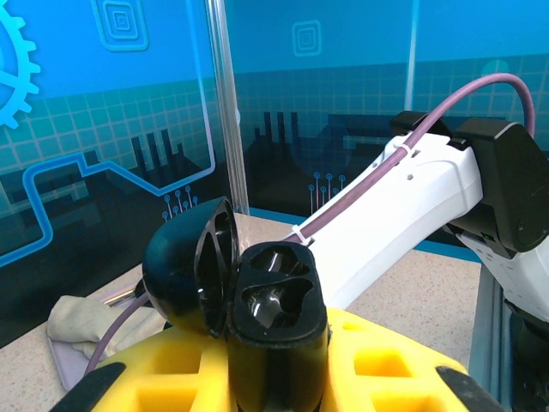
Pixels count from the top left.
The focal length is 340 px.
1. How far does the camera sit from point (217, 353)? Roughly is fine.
6cm
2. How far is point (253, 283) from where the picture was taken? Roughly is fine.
7cm
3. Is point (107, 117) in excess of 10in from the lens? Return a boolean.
True
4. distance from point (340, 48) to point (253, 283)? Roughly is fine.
80cm
